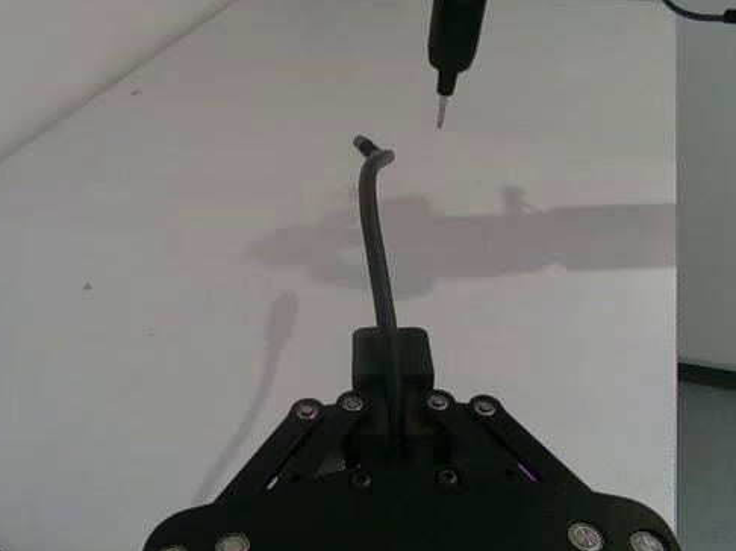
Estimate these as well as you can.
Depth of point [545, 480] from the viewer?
12.6cm
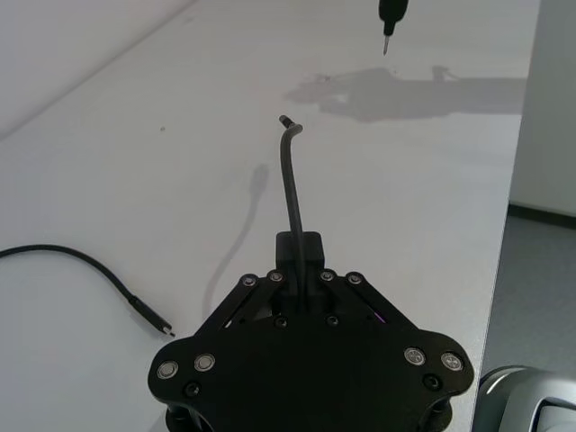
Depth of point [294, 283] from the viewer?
15.1cm
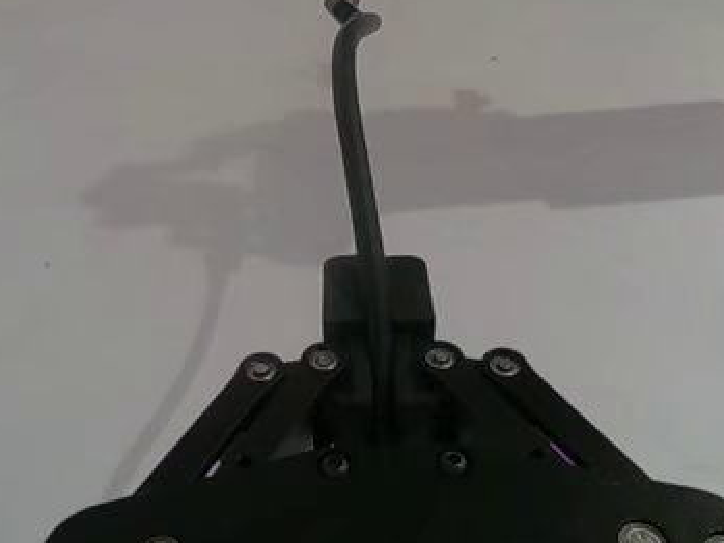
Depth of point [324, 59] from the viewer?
42.4cm
